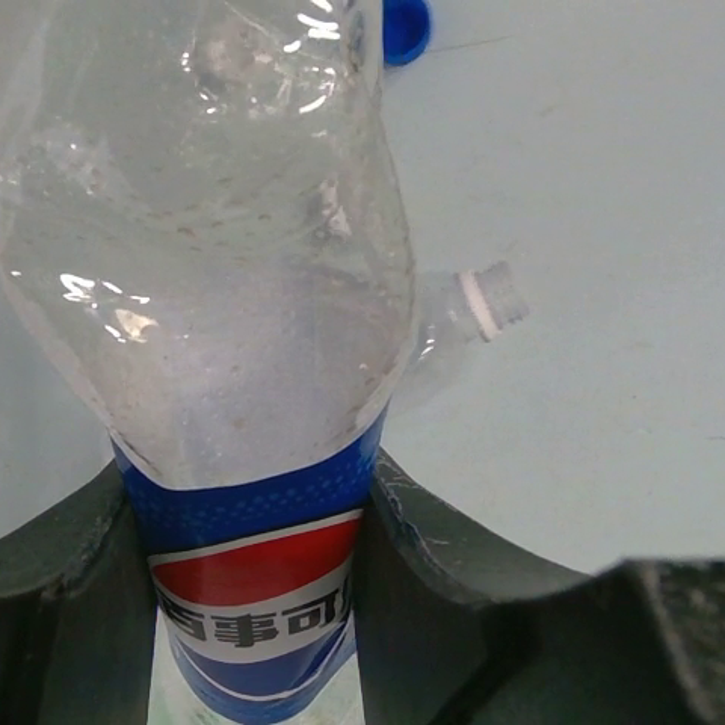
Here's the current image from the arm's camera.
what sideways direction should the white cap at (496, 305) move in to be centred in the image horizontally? Left.
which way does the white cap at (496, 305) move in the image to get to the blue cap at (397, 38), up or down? Up.
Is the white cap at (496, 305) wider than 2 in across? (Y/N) N.
